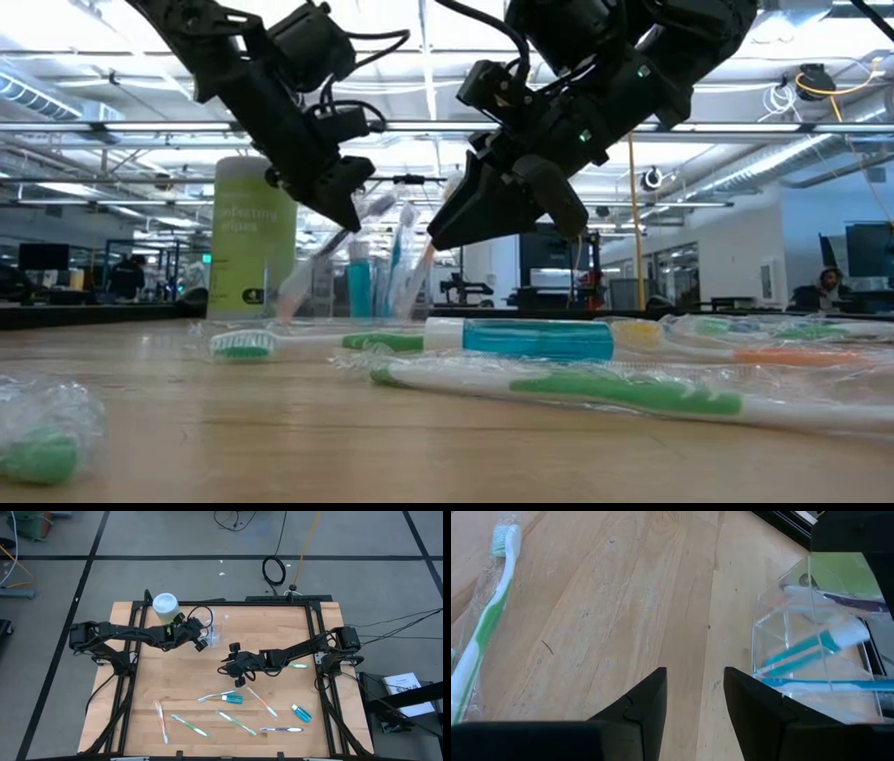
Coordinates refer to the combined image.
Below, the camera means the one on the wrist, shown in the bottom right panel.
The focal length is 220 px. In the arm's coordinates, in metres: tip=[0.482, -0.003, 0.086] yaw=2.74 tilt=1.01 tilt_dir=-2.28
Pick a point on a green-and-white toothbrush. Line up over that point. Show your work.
Green-and-white toothbrush: pixel (485, 629)
Spot straight below the gripper: (641, 714)
Offset right in the image ≈ -0.113 m
Offset up in the image ≈ 0.038 m
Image right, in the arm's axes = (cos(yaw), sin(yaw)) = (cos(2.74), sin(2.74)) = (-0.920, 0.391)
Image up, in the arm's axes = (-sin(yaw), cos(yaw)) = (-0.391, -0.920)
Move = offset right · image right + offset up · image up = -0.113 · (-0.920, 0.391) + 0.038 · (-0.391, -0.920) = (0.089, -0.079) m
Goal = tip + move = (0.482, -0.003) + (0.089, -0.079) = (0.571, -0.082) m
Length of the move = √(0.089² + (-0.079)²) = 0.119 m
Lined up already (within 0.02 m)? 0.119 ≥ 0.02, so no
